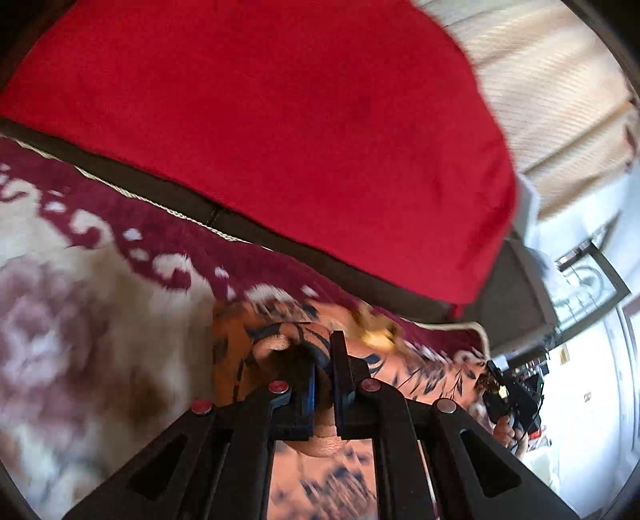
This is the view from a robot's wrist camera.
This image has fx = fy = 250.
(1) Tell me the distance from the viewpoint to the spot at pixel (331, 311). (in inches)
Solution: 11.5 inches
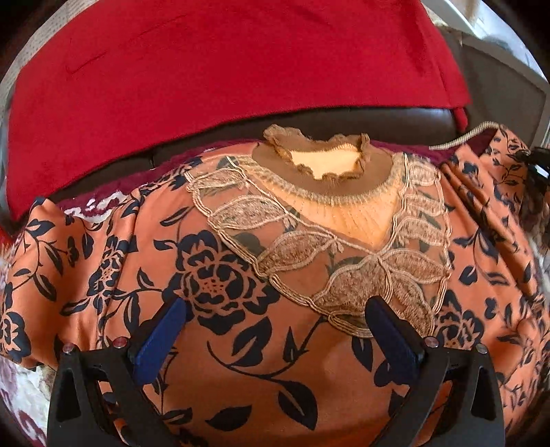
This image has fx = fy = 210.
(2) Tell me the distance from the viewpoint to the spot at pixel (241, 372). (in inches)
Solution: 4.2 inches
